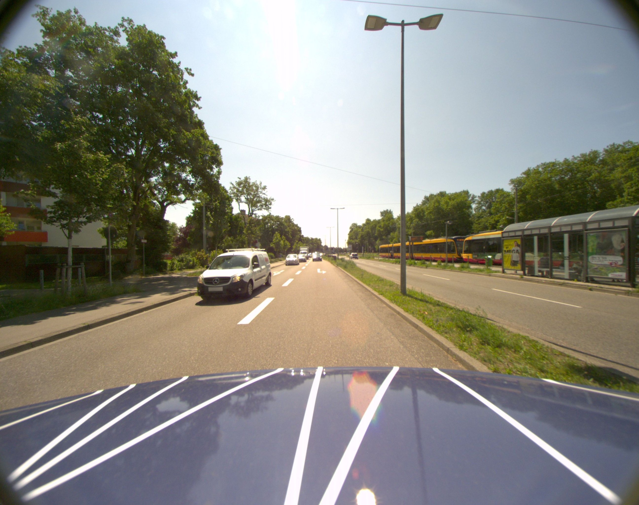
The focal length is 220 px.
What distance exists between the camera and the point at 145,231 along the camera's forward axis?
59.4ft

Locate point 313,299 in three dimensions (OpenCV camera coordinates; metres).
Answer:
(-0.25, 1.60, 7.99)

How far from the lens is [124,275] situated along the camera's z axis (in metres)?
16.1

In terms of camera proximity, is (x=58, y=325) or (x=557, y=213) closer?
(x=58, y=325)

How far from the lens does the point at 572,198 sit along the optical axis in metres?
50.2

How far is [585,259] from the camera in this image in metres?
9.18

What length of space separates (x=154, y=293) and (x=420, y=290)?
463 inches

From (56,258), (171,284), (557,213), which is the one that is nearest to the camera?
(171,284)

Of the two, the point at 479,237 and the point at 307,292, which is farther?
the point at 479,237

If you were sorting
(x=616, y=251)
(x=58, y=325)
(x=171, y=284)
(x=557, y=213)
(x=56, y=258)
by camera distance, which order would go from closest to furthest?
(x=58, y=325), (x=616, y=251), (x=171, y=284), (x=56, y=258), (x=557, y=213)

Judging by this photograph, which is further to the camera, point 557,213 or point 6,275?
point 557,213

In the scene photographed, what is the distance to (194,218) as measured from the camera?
3685 centimetres

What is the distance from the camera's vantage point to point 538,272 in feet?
37.4

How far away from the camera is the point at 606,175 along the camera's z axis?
44.6 meters

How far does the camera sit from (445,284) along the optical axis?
35.8 feet

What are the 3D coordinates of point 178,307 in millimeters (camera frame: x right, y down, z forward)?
(-4891, 1802, 7729)

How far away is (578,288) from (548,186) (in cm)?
6479

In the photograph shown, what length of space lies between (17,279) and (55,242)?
66.0 ft

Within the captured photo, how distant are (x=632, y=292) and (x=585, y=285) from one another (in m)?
1.44

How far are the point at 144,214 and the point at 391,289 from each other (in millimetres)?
20203

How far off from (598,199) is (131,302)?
246 feet

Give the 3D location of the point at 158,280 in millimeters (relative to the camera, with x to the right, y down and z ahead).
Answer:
(-10368, 1655, 14336)

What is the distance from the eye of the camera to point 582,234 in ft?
30.7
